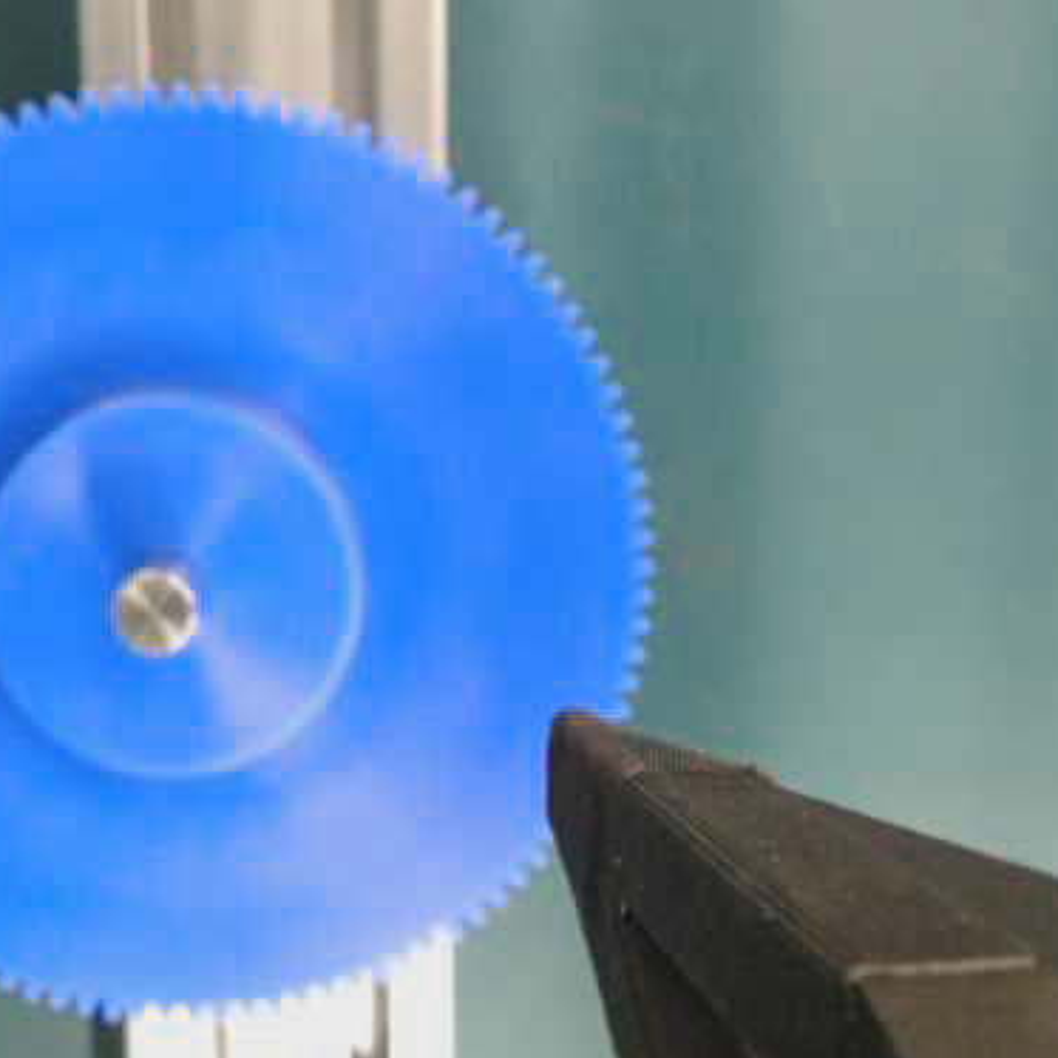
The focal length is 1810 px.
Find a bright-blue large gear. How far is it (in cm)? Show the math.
Location: (185, 333)
Edge pixels: (141, 99), (218, 1003)
Span in the image = sqrt((218 - 141)^2 + (1003 - 99)^2) = 907 px
True span: about 14.7 cm
Depth = focal length * true span / span in the image = 1810 * 14.7 / 907 = 29.3 cm
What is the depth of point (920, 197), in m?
0.324
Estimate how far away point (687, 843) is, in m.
0.122
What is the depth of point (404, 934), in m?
0.301
